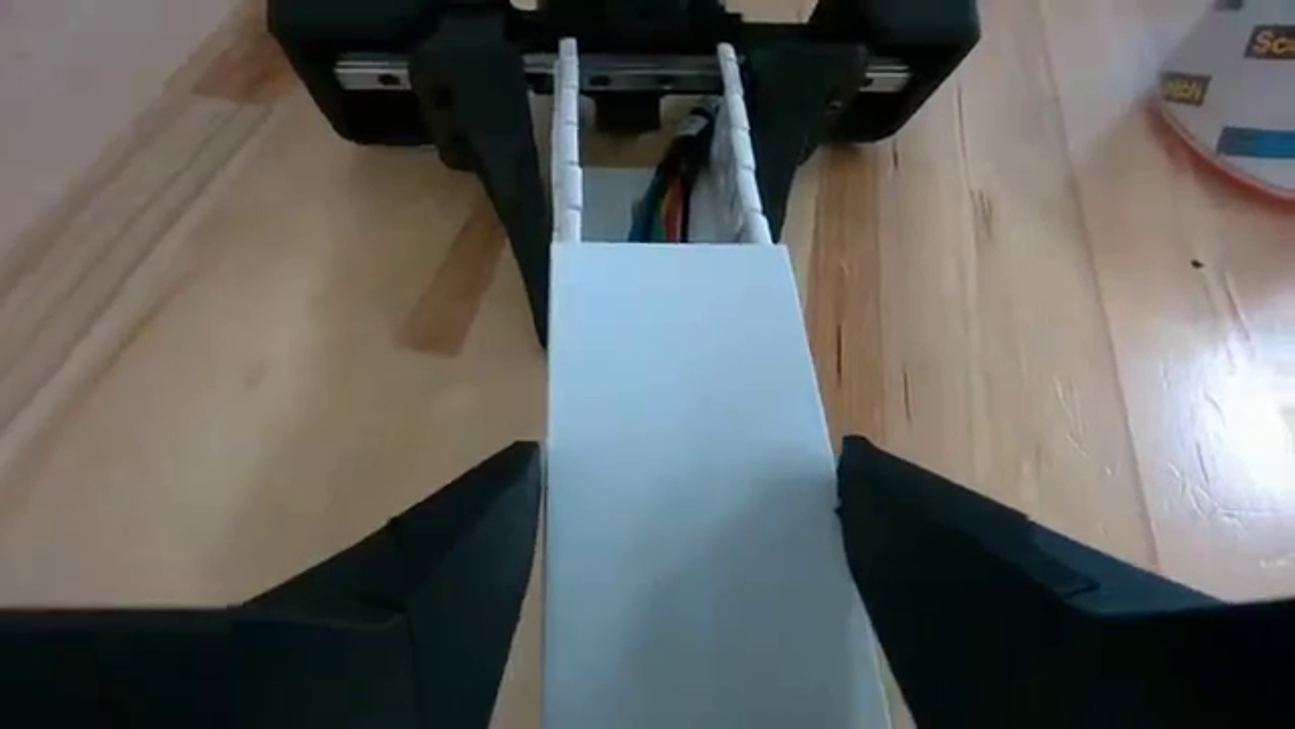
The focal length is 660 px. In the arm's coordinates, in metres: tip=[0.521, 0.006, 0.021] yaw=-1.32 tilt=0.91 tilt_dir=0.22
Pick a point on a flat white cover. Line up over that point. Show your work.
Flat white cover: pixel (680, 446)
Where the gripper would land: (710, 478)
Offset right in the image ~ -0.006 m
Offset up in the image ~ 0.002 m
Image right, in the arm's axes = (cos(yaw), sin(yaw)) = (cos(-1.32), sin(-1.32)) = (0.248, -0.969)
Image up, in the arm's axes = (-sin(yaw), cos(yaw)) = (0.969, 0.248)
Move = offset right * image right + offset up * image up = -0.006 * (0.248, -0.969) + 0.002 * (0.969, 0.248) = (0.000, 0.006) m
New position = tip + move = (0.521, 0.006) + (0.000, 0.006) = (0.521, 0.012) m
Distance to move = sqrt(0.000**2 + 0.006**2) = 0.006 m
Lined up already (within 0.02 m)? 0.006 < 0.02, so yes
